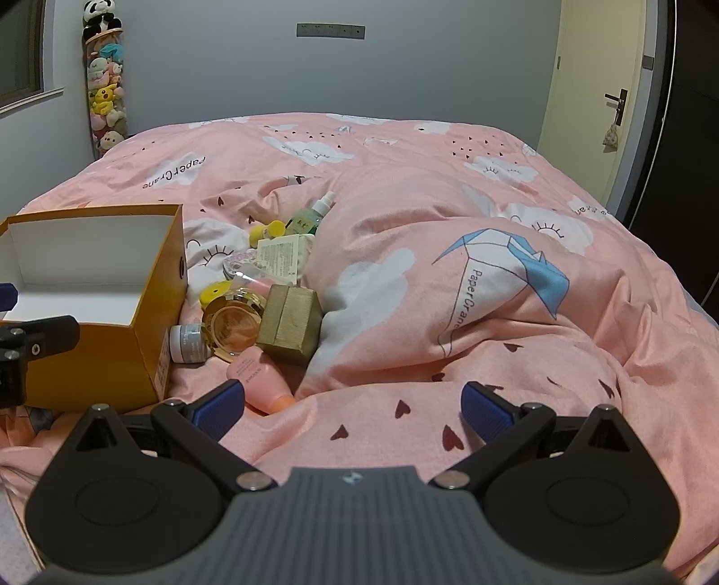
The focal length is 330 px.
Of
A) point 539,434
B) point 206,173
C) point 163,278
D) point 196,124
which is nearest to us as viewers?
point 539,434

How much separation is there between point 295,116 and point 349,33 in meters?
1.04

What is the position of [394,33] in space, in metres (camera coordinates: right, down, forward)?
(0.250, -1.669, 1.600)

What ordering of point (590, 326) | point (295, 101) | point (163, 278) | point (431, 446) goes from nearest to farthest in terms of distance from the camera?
1. point (431, 446)
2. point (590, 326)
3. point (163, 278)
4. point (295, 101)

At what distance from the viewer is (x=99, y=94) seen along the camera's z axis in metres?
1.34

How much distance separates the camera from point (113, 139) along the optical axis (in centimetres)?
160.2

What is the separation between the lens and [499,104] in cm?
192.7

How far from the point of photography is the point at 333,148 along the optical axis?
0.84 m

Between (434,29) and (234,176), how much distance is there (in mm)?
1930

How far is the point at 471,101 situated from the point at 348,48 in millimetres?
895

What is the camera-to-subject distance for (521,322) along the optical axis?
220mm

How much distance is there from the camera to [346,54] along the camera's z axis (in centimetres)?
167.8

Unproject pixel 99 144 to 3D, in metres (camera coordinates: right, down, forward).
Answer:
(-1.697, -1.046, 1.581)

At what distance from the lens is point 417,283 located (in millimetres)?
239

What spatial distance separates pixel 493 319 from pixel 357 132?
1.00 m

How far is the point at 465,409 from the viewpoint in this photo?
5.23 inches

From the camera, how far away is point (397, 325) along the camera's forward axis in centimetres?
22.8

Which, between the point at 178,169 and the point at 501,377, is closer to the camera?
the point at 501,377

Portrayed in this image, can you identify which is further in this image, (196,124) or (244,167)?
(196,124)

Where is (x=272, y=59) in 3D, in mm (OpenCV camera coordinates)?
(-504, -1482, 1637)

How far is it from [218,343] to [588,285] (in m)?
0.34

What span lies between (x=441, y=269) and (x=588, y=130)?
2.24 m

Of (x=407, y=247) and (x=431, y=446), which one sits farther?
(x=407, y=247)
